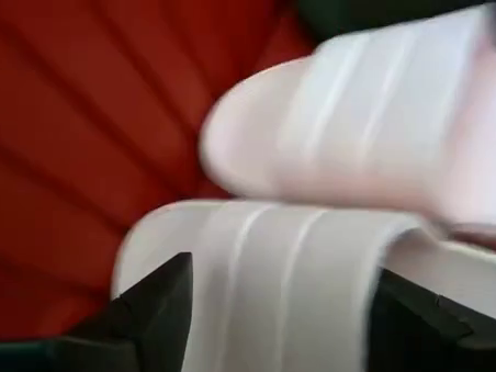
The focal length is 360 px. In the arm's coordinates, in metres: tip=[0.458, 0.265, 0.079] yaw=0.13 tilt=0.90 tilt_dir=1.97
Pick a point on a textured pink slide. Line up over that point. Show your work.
Textured pink slide: pixel (417, 121)
Spot straight below the gripper: (265, 264)
Error right in the picture ≈ 0.056 m
Error up in the picture ≈ 0.049 m
Picture right, in the arm's axes = (cos(yaw), sin(yaw)) = (cos(0.13), sin(0.13)) = (0.992, 0.130)
Picture up, in the arm's axes = (-sin(yaw), cos(yaw)) = (-0.130, 0.992)
Move = error right * picture right + error up * picture up = 0.056 * (0.992, 0.130) + 0.049 * (-0.130, 0.992) = (0.049, 0.056) m
Goal = tip + move = (0.458, 0.265) + (0.049, 0.056) = (0.507, 0.321) m
Length of the move = sqrt(0.049^2 + 0.056^2) = 0.074 m
Already lined up (within 0.02 m)? 0.074 >= 0.02, so no
